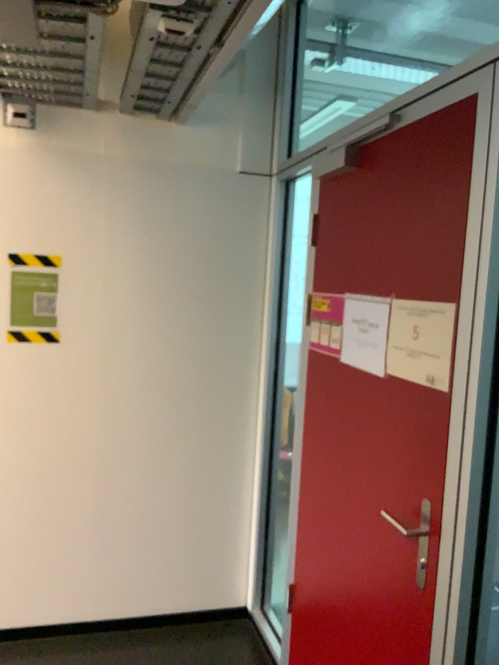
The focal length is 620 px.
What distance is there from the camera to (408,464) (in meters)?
1.61

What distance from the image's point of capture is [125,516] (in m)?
2.81

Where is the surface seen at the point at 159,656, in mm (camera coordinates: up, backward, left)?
(-1406, -2677, 391)

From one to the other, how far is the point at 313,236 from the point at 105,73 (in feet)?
3.34

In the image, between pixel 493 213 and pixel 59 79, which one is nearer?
pixel 493 213

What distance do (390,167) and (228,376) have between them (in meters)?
1.41

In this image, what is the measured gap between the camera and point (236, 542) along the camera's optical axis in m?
2.98

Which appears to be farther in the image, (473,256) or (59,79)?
(59,79)

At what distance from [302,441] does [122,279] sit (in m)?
1.06

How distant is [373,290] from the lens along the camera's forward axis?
71.8 inches

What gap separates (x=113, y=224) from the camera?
2.69 m

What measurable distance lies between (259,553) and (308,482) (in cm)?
81

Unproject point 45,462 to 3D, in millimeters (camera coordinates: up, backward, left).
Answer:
(-564, -2692, 889)

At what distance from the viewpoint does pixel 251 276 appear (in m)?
2.88

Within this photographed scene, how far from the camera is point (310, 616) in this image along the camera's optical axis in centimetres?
222

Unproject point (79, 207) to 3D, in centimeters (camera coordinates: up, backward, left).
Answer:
(53, -264, 73)

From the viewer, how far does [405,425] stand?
5.35ft

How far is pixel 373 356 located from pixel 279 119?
4.78 ft

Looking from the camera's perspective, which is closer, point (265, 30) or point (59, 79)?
point (59, 79)

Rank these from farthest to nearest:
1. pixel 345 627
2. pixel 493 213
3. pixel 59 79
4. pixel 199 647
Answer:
pixel 199 647 > pixel 59 79 > pixel 345 627 > pixel 493 213

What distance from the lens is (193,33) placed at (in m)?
1.74

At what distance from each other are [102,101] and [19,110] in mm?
417

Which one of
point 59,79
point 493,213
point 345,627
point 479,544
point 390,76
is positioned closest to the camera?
point 493,213
